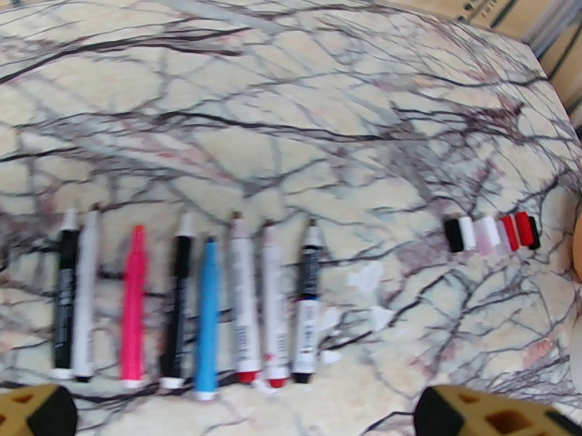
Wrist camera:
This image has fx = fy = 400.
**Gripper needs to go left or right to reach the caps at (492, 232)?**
right

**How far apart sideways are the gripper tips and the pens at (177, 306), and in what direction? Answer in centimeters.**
3.8 left

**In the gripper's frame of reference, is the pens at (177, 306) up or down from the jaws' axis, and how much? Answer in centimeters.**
9.8 down

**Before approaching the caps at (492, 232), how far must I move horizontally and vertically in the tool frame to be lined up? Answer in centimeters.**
26.5 right, 8.7 down

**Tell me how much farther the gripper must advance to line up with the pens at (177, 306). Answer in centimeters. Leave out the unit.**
15.6

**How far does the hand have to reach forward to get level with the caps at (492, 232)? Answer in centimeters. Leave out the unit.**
22.8

